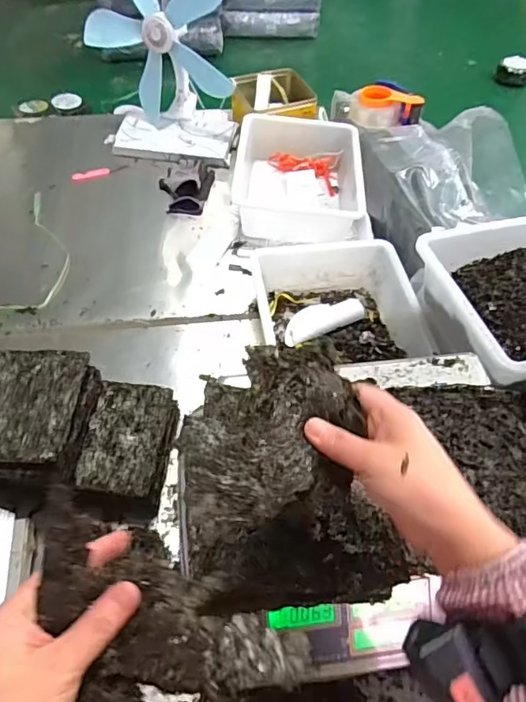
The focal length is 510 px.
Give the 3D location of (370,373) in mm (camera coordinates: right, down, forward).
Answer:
(127, 27, 602)

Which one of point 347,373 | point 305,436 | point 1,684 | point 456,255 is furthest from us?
point 456,255

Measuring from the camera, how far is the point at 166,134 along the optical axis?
133.0 cm

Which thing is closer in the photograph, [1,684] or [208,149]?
[1,684]

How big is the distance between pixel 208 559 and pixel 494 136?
4.258 feet

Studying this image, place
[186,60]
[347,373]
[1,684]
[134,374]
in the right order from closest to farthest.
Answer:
[1,684] → [347,373] → [134,374] → [186,60]

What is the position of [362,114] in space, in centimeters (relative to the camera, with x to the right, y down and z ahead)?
(24.1, -57.5, 123.9)

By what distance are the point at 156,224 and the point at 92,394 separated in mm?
573

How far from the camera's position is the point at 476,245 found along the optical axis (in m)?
0.81

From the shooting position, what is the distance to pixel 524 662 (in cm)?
28.5

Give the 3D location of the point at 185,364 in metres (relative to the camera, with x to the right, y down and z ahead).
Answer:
(-0.140, 0.025, 0.925)

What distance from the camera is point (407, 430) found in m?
0.34

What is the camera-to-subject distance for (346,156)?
3.999 ft

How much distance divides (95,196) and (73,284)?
0.31m

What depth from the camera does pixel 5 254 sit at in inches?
44.64

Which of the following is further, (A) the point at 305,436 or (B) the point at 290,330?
(B) the point at 290,330

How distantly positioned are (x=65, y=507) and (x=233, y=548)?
16.3cm

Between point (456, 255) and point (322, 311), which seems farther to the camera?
point (322, 311)

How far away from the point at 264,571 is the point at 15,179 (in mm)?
1423

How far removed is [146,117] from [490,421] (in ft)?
3.84

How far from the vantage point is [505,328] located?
708mm

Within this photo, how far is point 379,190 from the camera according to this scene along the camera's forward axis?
1140 millimetres

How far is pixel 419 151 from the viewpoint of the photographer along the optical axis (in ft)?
3.70
